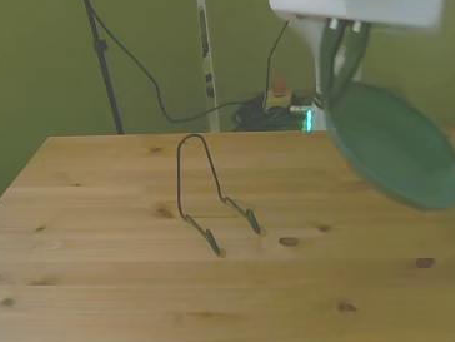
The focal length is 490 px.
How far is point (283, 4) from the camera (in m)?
0.575
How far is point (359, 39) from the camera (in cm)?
54.1
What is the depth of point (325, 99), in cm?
55.4
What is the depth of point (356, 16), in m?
0.540
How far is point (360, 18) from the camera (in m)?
0.540
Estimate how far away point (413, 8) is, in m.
0.514
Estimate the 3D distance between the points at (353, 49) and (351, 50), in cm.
0.2
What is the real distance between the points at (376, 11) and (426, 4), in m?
0.052
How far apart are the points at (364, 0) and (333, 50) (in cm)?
6.3
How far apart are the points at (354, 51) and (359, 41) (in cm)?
1.2
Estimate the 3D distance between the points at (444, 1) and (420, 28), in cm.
3.4
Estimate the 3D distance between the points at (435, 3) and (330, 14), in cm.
11.3
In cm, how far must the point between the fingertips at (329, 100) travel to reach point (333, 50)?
5.6
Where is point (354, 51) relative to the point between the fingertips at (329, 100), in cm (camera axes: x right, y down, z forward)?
2.6, -5.2, -1.7
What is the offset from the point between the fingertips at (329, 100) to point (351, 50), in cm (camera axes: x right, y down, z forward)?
2.3, -5.4, -1.6
